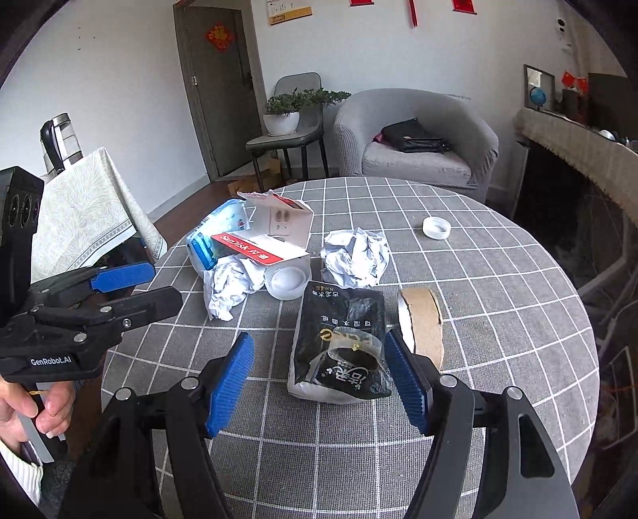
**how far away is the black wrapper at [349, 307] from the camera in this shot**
146 mm

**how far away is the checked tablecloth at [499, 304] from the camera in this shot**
159 mm

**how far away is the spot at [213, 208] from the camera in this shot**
1676 mm

